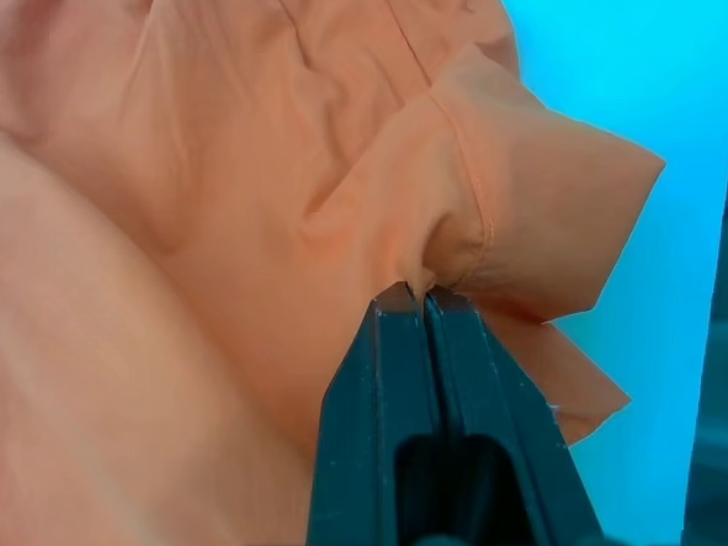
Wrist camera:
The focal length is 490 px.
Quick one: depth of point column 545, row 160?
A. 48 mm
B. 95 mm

B.

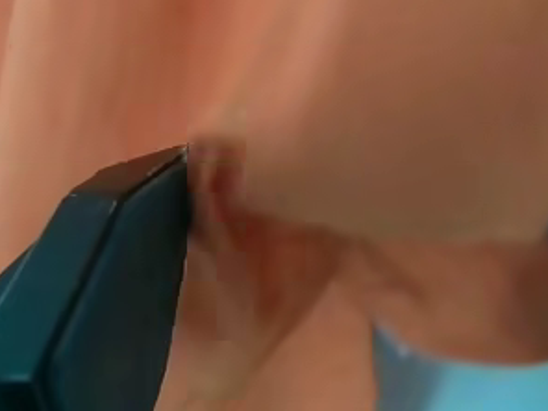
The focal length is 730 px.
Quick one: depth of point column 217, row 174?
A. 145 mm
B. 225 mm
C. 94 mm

C.

